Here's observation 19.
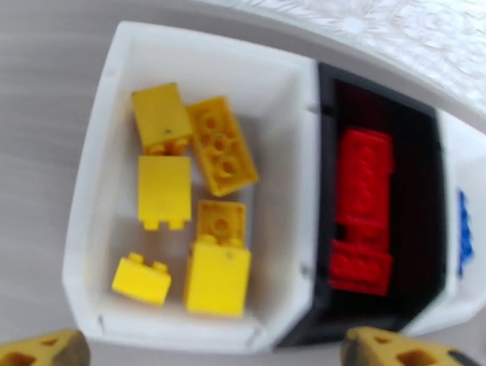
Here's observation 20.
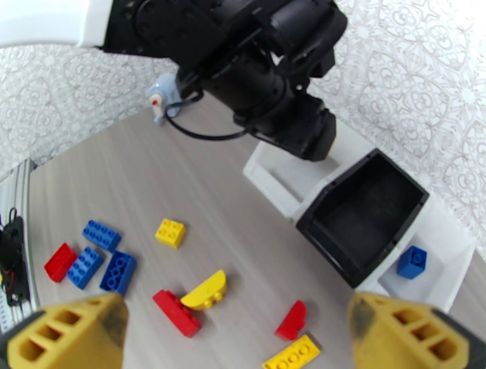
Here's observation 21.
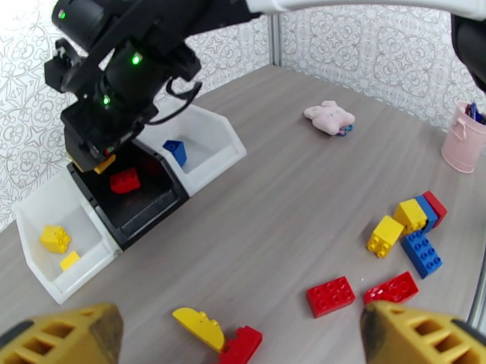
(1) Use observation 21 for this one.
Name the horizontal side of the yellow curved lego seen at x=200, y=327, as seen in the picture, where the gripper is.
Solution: Right.
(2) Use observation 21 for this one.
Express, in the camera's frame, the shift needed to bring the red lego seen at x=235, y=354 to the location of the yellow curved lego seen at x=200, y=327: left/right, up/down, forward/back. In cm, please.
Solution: Left 3.6 centimetres; up 1.8 centimetres; forward 2.3 centimetres.
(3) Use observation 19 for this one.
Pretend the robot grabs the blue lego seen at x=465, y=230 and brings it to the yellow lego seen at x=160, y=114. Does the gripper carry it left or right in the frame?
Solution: Left.
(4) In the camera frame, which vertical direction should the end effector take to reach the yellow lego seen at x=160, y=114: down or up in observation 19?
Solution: Up.
